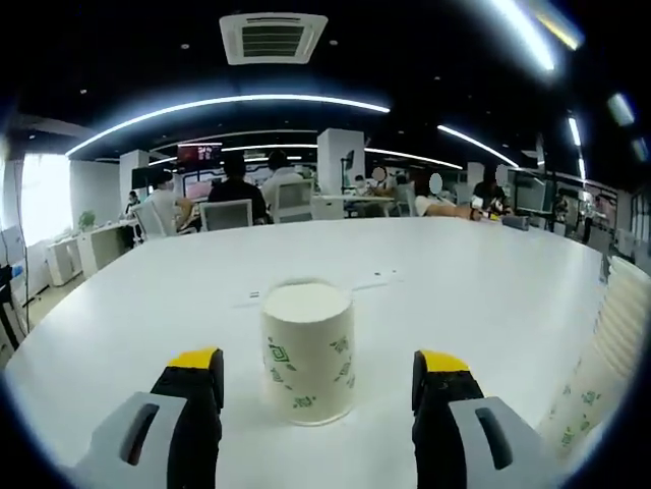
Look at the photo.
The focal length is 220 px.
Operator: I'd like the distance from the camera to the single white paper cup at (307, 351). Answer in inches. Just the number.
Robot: 4.0
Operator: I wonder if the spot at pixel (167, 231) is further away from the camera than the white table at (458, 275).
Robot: yes
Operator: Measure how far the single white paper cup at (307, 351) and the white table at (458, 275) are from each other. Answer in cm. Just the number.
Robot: 34.5
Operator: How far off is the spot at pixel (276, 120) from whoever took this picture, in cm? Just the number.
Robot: 433.5
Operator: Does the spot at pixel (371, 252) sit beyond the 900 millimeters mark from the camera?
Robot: no
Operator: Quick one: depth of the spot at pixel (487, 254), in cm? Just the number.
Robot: 44.3
